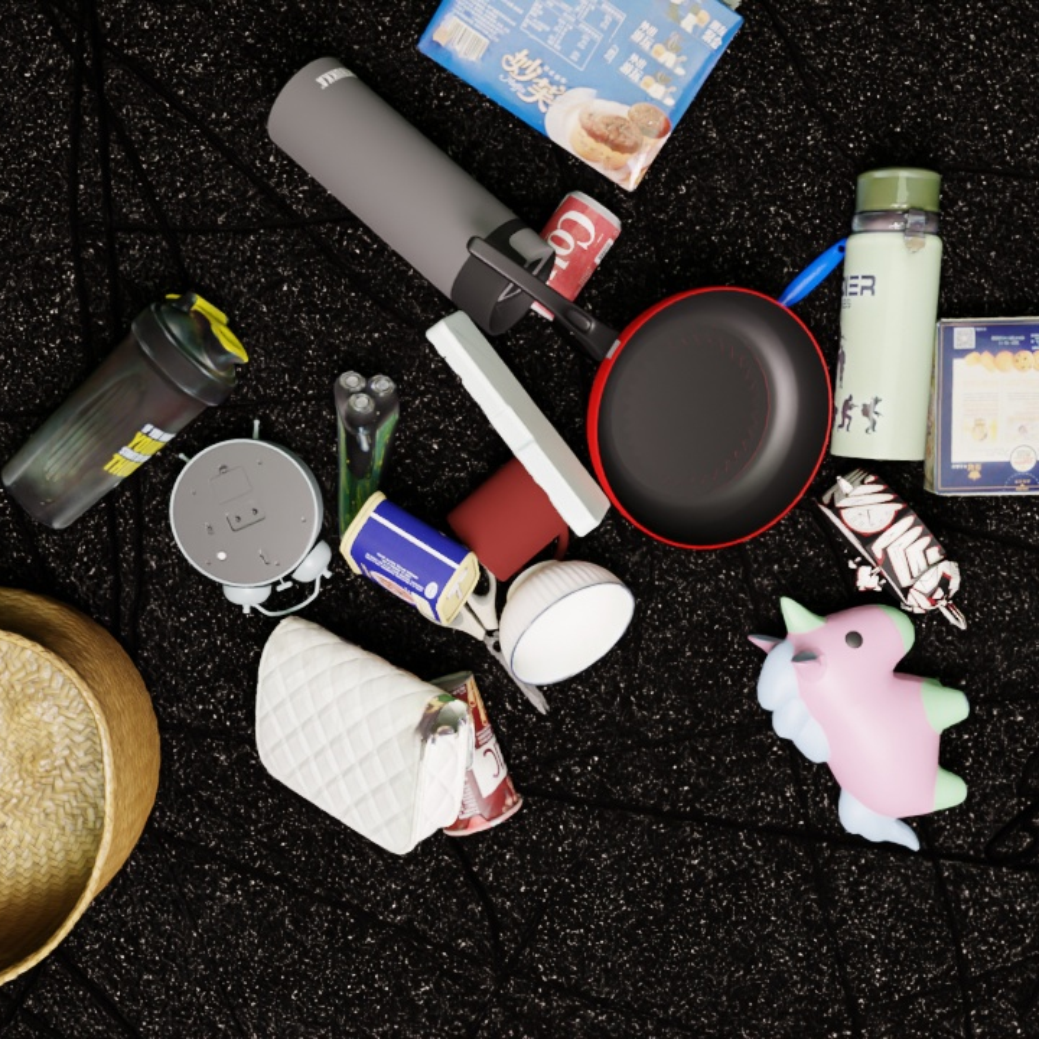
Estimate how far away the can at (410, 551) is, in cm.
107.2
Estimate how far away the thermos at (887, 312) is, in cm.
106.9
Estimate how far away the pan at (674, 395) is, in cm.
103.4
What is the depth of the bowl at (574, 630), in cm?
110.0
